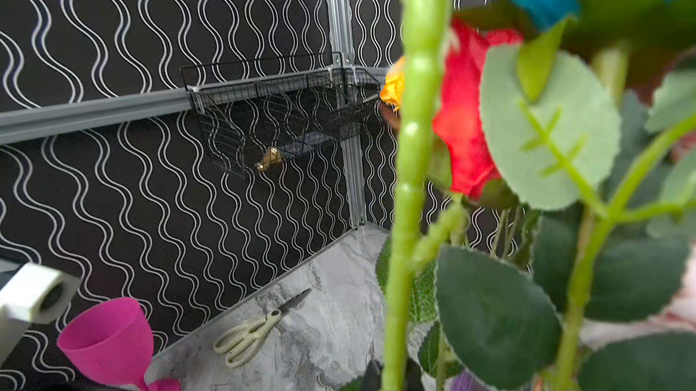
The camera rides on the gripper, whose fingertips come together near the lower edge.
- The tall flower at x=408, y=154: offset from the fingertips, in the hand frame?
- It's 0.2 in to the right, 2.8 in up and 0.4 in back.
